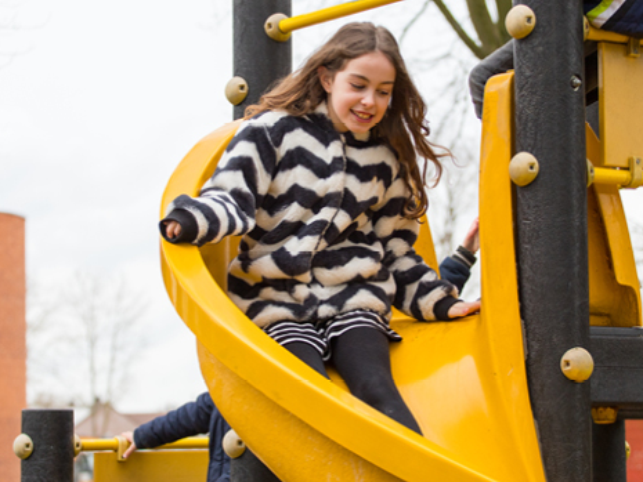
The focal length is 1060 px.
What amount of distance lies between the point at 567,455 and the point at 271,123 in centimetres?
105

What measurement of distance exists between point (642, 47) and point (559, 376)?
29.9 inches

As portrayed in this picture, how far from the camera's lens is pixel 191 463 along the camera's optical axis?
3.86 meters

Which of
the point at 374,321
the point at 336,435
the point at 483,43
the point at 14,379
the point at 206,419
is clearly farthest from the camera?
the point at 14,379

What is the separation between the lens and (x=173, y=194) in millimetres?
2646

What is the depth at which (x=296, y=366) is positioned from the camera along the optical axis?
7.03 ft

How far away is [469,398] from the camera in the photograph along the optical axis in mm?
2312

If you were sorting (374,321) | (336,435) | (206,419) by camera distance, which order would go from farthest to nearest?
(206,419)
(374,321)
(336,435)

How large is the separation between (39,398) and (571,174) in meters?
36.1

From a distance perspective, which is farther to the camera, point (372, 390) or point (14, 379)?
point (14, 379)

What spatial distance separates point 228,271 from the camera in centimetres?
259

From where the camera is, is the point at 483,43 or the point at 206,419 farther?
the point at 483,43

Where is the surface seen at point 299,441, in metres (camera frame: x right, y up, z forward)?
(-0.04, -0.40, 2.14)

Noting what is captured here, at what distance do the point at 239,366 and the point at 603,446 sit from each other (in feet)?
5.83

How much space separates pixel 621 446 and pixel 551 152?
5.45ft

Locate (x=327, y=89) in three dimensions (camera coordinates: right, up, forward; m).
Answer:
(0.01, 0.38, 2.65)

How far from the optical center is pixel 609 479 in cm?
350

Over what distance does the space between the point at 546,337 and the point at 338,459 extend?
501 mm

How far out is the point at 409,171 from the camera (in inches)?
108

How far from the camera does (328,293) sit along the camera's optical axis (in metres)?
2.51

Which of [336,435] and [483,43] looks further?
[483,43]

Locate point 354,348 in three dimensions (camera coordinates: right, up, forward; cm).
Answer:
(8, -25, 242)

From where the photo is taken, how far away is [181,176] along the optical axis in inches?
107
